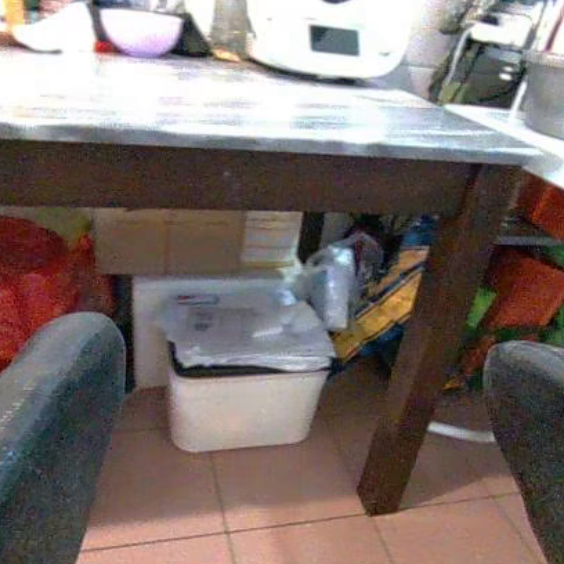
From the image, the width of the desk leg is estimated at 8 centimetres.
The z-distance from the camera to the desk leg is 76 centimetres.
